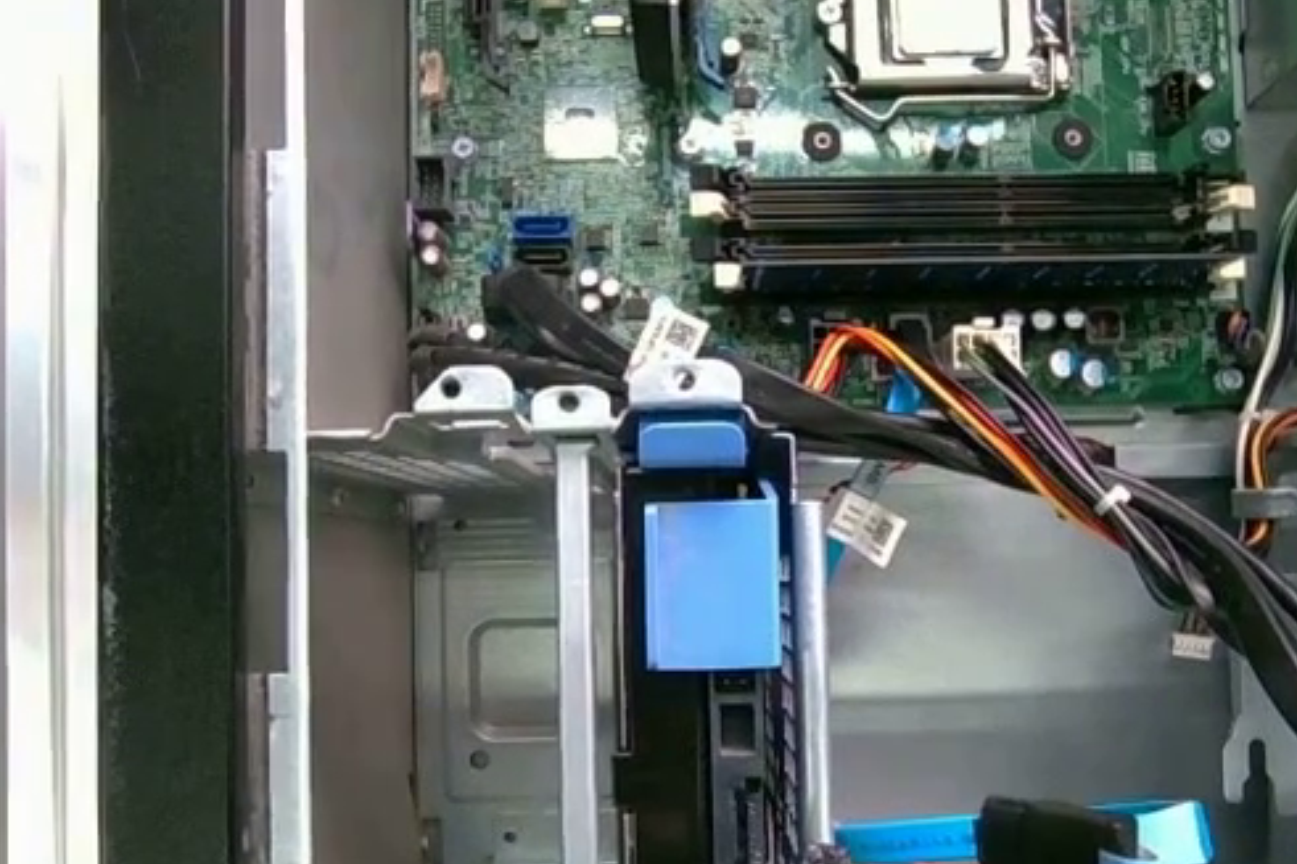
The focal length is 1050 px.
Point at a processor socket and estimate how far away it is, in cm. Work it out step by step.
Location: (928, 19)
Opposite edges: (824, 35), (1066, 16)
Size in the image = sqrt((1066 - 824)^2 + (35 - 16)^2) = 243 px
Real size ≈ 7.3 cm
Depth = focal length * real size / size in the image = 1050 * 7.3 / 243 = 31.5 cm
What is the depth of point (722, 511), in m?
0.162
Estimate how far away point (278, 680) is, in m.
0.149
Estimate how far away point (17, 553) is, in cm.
31.5
